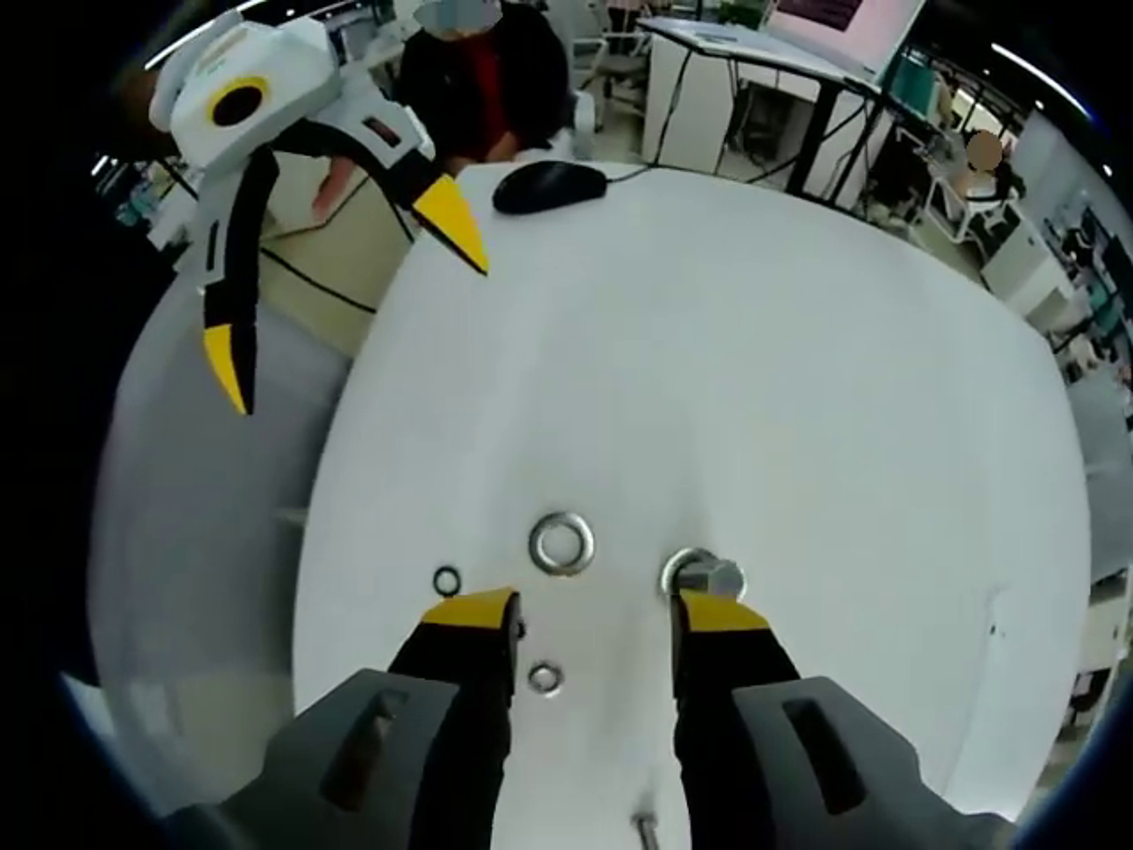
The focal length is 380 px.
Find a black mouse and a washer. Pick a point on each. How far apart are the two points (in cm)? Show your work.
Black mouse: pixel (549, 185), depth ≈ 28.8 cm
Washer: pixel (556, 521), depth ≈ 20.3 cm
Offset across the image ≈ 27.4 cm
Depth offset = 28.8 - 20.3 = 8.5 cm
Distance = √(offset across the image² + depth offset²) = √(27.4² + 8.5²) = 28.7 cm
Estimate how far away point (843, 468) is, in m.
0.21
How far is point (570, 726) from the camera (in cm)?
15.9
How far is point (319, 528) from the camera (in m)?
0.20
